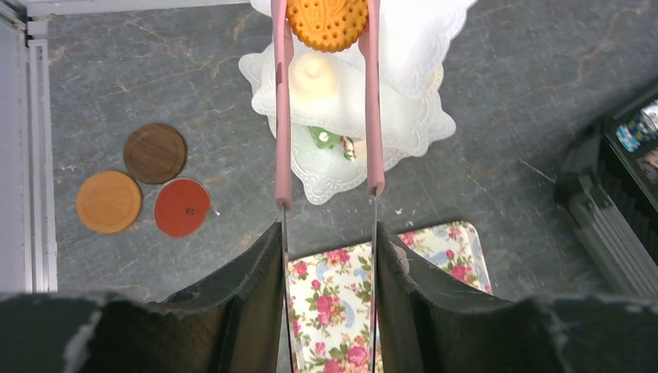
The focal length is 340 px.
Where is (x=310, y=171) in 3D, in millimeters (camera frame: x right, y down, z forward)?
(-34, -23, 485)

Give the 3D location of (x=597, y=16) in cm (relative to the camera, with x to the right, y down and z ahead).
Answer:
(43.8, -28.4, 55.3)

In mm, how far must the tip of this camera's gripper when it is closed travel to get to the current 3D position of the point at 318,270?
353

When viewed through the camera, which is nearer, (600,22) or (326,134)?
(326,134)

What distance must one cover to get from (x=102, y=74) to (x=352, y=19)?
0.495 metres

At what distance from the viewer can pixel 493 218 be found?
51.1 cm

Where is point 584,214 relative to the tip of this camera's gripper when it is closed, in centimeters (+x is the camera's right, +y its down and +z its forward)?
(26.0, 0.9, 19.3)

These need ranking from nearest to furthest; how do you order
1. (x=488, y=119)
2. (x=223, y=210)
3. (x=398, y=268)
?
(x=398, y=268), (x=223, y=210), (x=488, y=119)

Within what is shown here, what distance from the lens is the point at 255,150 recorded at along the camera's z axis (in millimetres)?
502

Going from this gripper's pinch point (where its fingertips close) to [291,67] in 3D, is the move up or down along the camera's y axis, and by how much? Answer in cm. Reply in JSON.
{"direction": "up", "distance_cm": 14.6}

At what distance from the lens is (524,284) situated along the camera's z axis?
0.504 metres

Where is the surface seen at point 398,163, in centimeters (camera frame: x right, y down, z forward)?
(9.7, -3.7, 51.2)

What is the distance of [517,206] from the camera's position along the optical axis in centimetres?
51.5

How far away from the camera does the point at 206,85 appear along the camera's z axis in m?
0.508

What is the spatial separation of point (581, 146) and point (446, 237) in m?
0.217

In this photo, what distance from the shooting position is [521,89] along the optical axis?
0.533m

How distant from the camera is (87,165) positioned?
48.7 cm

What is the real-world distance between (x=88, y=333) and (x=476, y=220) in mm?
534

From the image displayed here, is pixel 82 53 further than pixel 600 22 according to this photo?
No

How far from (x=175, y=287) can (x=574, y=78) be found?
0.698 m

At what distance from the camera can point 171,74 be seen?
506 millimetres

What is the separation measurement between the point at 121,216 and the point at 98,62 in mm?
237

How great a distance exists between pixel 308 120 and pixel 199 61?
26.4 cm

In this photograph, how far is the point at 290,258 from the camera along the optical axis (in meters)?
0.487

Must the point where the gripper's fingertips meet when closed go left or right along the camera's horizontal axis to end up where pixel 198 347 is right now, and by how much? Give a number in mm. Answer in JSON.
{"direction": "left", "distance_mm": 20}

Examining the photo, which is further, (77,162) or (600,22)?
(600,22)

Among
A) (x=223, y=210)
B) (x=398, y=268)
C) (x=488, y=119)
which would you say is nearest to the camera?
(x=398, y=268)
